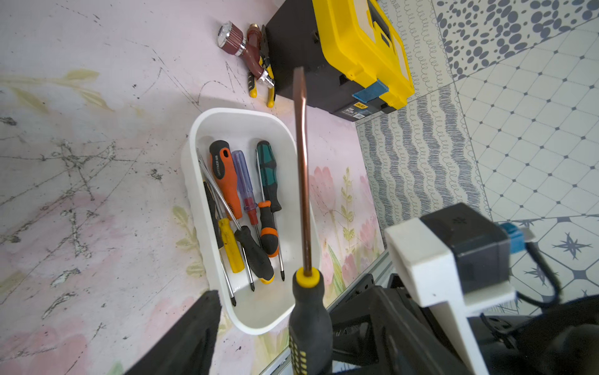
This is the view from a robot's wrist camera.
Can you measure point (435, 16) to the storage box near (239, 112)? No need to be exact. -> 66 cm
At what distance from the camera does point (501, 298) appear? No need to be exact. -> 10 cm
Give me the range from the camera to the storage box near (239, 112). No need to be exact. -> 27 cm
